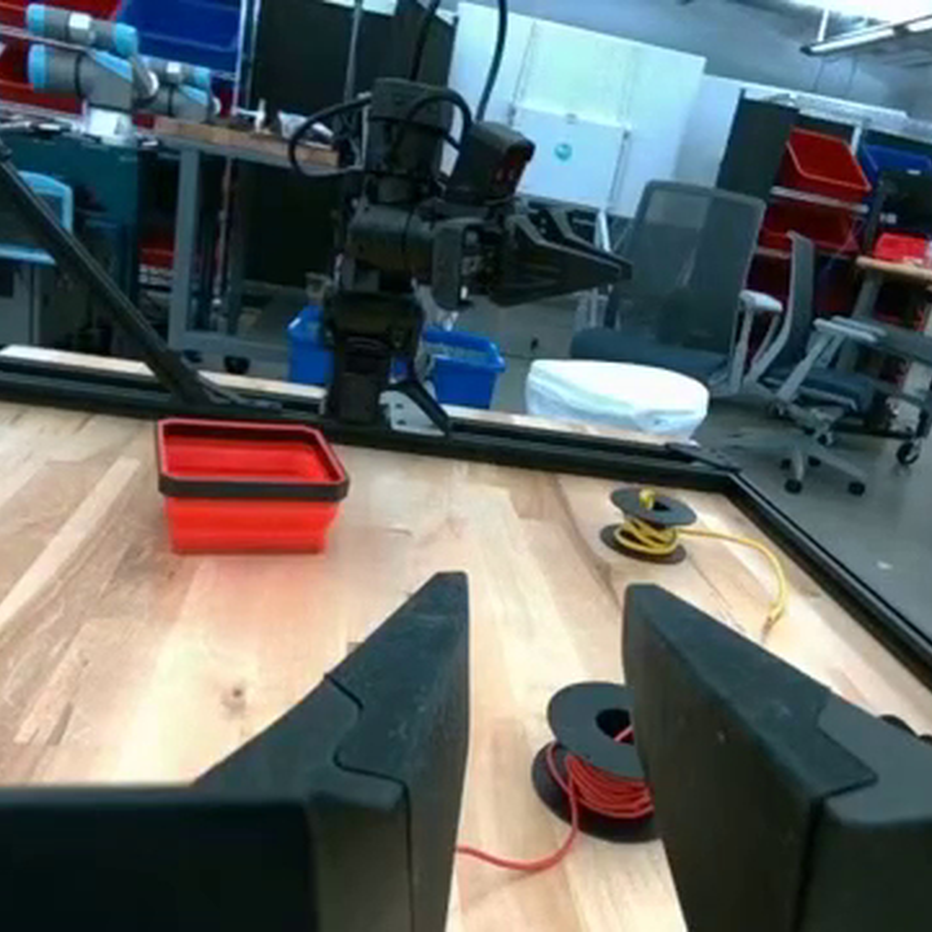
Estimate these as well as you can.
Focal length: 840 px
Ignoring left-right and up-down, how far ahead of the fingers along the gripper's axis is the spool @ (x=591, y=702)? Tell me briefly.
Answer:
22.2 centimetres.
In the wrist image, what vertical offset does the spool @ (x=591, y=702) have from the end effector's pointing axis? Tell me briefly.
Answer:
Should be 17.5 centimetres down.
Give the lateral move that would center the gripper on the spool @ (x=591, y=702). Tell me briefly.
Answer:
4.2 centimetres to the right or so.
